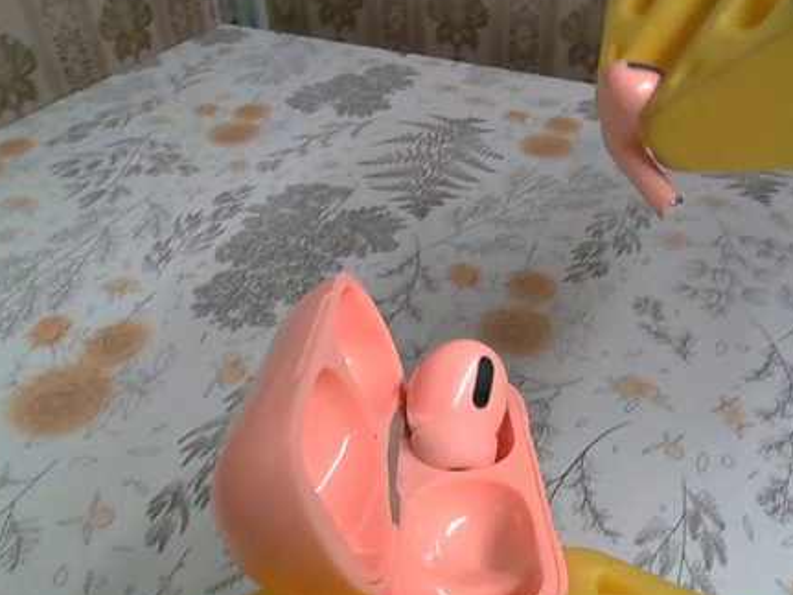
If the hollow socket near (470, 536) were turned to face toward the hinged lid near (304, 463), which way would it face in the image, right or left?

left

Sliding the hinged lid near (304, 463) toward the hollow socket near (470, 536)? Push it right or left, as the camera sees it?

right

